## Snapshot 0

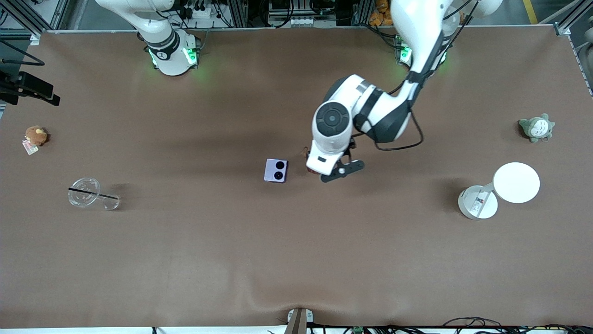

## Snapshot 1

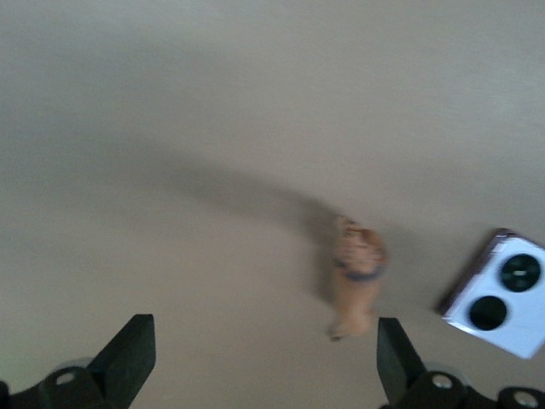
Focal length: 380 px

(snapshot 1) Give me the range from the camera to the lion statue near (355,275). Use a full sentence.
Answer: The lion statue near (355,275) has a depth from the camera of 229 millimetres.
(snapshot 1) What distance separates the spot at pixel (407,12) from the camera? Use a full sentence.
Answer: The distance from the camera to the spot at pixel (407,12) is 239 millimetres.
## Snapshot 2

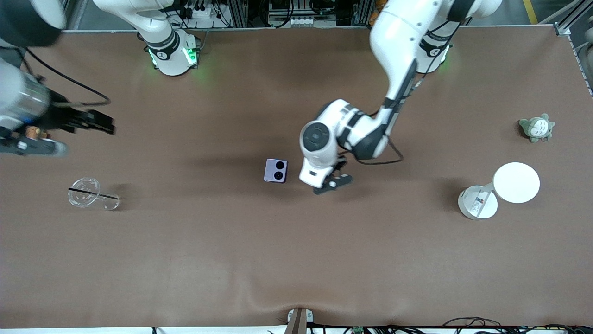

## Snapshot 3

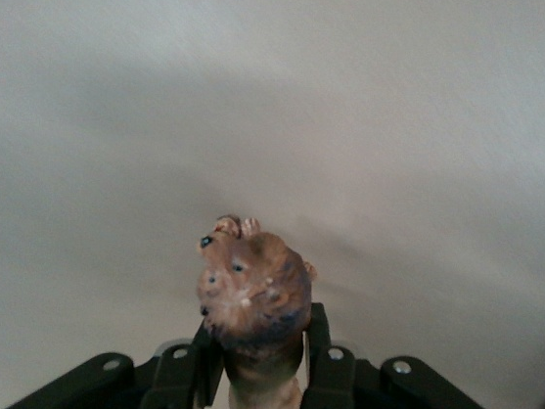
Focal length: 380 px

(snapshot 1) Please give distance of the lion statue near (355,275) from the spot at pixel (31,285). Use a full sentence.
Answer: As the crow flies, the lion statue near (355,275) to the spot at pixel (31,285) is 303 millimetres.
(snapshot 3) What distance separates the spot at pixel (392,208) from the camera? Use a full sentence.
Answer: The z-distance from the camera to the spot at pixel (392,208) is 192 millimetres.
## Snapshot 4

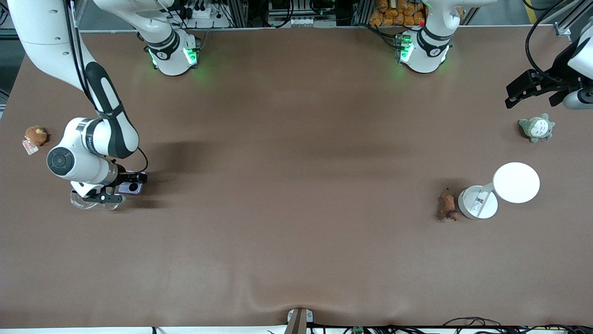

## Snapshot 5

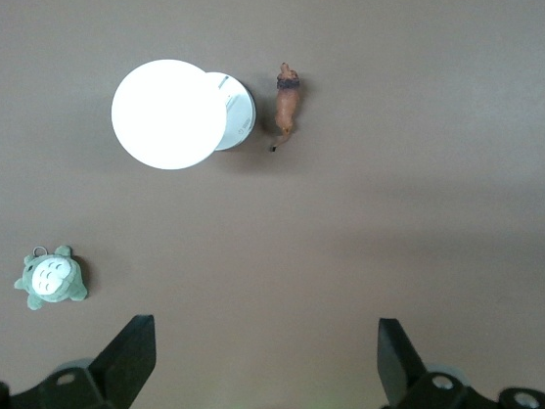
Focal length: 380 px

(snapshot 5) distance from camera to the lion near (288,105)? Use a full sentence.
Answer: Seen from the camera, the lion near (288,105) lies at a depth of 544 millimetres.
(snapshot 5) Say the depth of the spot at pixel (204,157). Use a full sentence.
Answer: Seen from the camera, the spot at pixel (204,157) lies at a depth of 400 millimetres.
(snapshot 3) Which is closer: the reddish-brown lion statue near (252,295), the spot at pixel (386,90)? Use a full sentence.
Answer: The nearer to the camera, of the reddish-brown lion statue near (252,295) and the spot at pixel (386,90), is the reddish-brown lion statue near (252,295).
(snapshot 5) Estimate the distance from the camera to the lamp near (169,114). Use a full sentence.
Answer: The depth of the lamp near (169,114) is 393 millimetres.
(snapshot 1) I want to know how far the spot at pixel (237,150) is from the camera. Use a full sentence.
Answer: The z-distance from the camera to the spot at pixel (237,150) is 286 millimetres.
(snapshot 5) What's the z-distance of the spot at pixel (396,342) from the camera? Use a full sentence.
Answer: The depth of the spot at pixel (396,342) is 127 millimetres.
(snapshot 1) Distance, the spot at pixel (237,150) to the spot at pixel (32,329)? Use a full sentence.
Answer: The distance of the spot at pixel (237,150) from the spot at pixel (32,329) is about 274 millimetres.
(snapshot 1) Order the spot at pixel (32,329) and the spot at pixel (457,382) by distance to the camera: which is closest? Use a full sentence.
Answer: For the spot at pixel (32,329) versus the spot at pixel (457,382), closer to the camera is the spot at pixel (457,382).
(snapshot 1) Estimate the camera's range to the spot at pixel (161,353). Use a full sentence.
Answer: The estimated depth of the spot at pixel (161,353) from the camera is 359 millimetres.
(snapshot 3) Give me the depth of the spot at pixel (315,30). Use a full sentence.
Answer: The estimated depth of the spot at pixel (315,30) from the camera is 181 millimetres.
